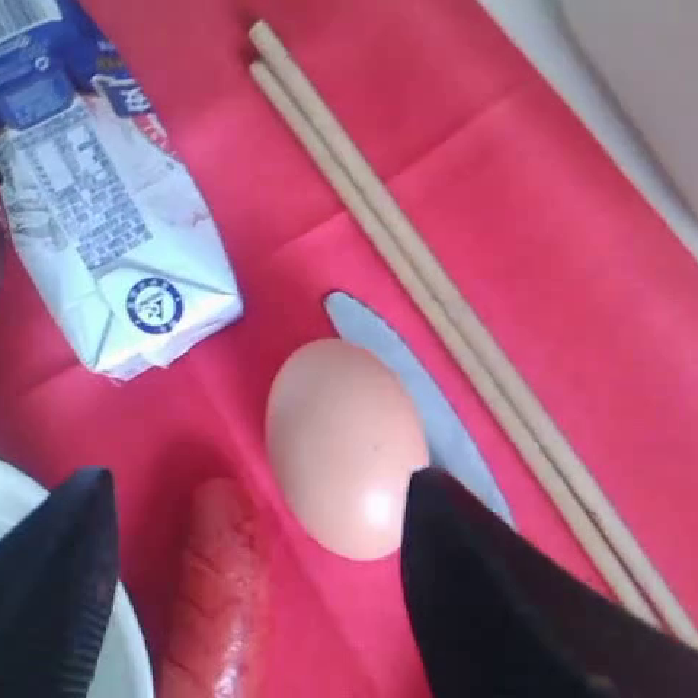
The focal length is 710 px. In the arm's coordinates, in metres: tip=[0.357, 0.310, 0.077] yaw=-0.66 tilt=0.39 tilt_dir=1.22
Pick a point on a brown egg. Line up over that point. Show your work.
Brown egg: at (345, 439)
Going straight down, the gripper lands at: (289, 456)
Error right in the image ≈ 0.014 m
Error up in the image ≈ 0.005 m
Image right, in the arm's axes = (cos(yaw), sin(yaw)) = (cos(-0.66), sin(-0.66)) = (0.790, -0.613)
Image up, in the arm's axes = (-sin(yaw), cos(yaw)) = (0.613, 0.790)
Move = error right × image right + error up × image up = 0.014 × (0.790, -0.613) + 0.005 × (0.613, 0.790) = (0.014, -0.005) m
New position = tip + move = (0.357, 0.310) + (0.014, -0.005) = (0.371, 0.305) m
Distance to move = √(0.014² + (-0.005)²) = 0.015 m
Lined up before the move (within 0.02 m)? 0.015 < 0.02, so yes
